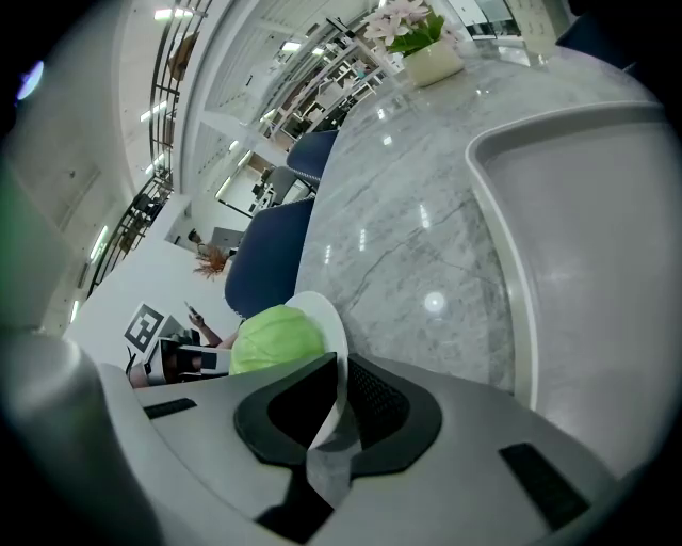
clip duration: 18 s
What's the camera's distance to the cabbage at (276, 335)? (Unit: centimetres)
12.1 centimetres.
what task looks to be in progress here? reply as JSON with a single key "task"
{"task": "using a gripper to hold or move a white dish-like item beside a marble table"}
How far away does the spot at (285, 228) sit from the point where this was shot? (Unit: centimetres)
40.8 centimetres.
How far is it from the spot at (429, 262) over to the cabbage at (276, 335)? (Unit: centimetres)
13.0 centimetres.
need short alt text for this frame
Fisheye gripper view over a marble table
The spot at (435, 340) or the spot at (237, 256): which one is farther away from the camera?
The spot at (237, 256).
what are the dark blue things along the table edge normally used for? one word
Sitting
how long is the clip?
18 seconds
